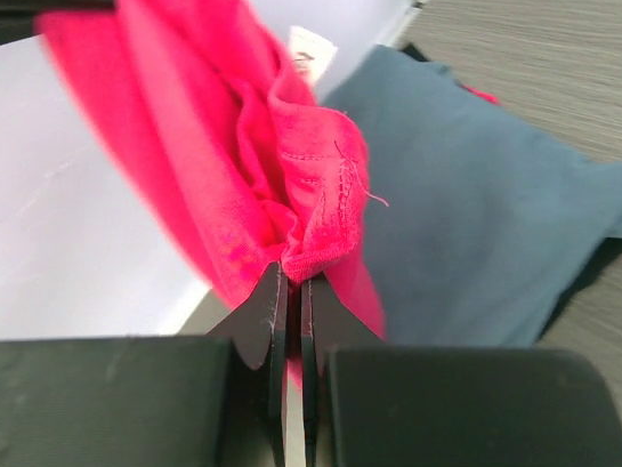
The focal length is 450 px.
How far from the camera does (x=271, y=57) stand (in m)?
0.183

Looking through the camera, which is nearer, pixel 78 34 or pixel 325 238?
pixel 325 238

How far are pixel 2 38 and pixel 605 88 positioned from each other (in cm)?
39.2

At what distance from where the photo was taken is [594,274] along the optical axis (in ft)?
0.855

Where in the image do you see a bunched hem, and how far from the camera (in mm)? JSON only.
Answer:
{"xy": [322, 219], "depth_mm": 124}

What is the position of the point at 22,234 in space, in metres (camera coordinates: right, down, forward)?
(-0.255, 0.001, 0.388)

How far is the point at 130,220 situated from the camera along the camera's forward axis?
44.9 cm

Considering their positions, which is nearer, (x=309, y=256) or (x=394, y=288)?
(x=309, y=256)

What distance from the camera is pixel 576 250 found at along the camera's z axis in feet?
0.757

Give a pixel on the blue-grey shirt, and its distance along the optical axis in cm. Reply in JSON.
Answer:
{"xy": [486, 208], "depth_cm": 26.6}

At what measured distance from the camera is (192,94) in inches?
6.96

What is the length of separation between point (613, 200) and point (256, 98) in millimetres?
190

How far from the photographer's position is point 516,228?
0.810ft

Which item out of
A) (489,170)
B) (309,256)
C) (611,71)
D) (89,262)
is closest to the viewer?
(309,256)

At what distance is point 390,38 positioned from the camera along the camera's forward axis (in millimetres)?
535

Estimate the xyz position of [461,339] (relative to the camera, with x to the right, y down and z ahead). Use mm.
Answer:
(86, 60, 256)

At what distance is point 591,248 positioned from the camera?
0.750 ft

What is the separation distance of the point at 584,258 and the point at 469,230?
6.1cm

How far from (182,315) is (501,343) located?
354mm
